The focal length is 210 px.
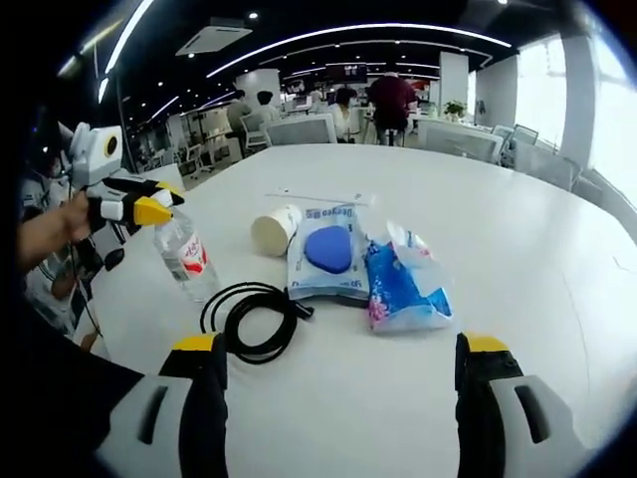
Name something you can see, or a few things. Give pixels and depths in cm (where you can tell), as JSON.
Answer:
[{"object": "white cap", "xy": [166, 197], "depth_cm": 19.1}, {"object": "white table", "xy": [518, 259]}, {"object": "coiled black cable", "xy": [249, 317]}, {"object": "tipped white paper cup", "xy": [276, 229], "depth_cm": 32.9}]

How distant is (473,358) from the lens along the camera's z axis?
7.0cm

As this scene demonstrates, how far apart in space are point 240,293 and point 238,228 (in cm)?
20.2

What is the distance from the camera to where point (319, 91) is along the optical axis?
294.8cm

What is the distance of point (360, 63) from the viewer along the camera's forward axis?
2332 mm

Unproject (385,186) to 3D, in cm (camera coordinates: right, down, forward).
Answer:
(13.5, -15.4, 55.4)

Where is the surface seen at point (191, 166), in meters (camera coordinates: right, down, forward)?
(-3.263, -1.712, 3.688)

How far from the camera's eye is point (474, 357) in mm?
71

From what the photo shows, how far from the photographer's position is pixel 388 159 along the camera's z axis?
2.495 ft

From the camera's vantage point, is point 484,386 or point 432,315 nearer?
point 484,386

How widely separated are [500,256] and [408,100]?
8.098 ft

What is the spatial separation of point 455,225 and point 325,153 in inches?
26.21

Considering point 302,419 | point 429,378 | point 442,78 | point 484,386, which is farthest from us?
point 442,78

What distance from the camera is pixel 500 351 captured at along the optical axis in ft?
0.22

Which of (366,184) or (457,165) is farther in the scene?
(457,165)

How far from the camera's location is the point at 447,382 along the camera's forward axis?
169 millimetres

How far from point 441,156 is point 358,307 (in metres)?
0.84

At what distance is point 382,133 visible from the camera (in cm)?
246.1
